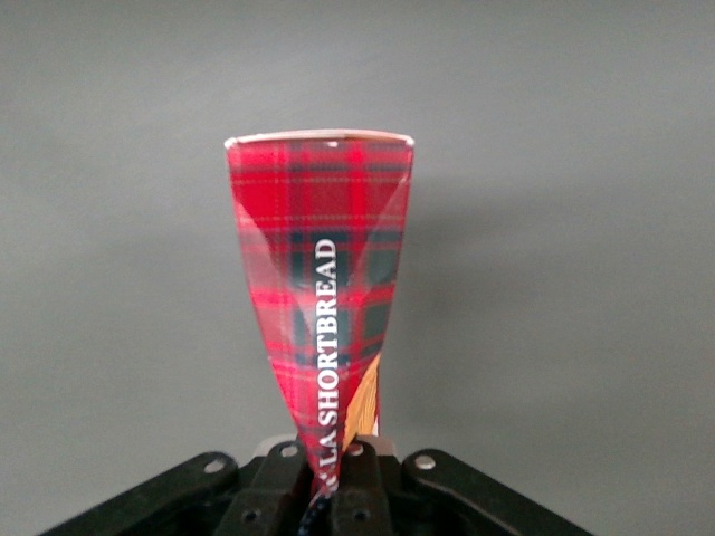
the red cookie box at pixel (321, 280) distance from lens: 9.3 cm.
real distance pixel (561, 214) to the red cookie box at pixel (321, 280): 33.5 cm.
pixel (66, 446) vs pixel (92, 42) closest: Pixel (92, 42).
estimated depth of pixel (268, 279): 9.5 cm.
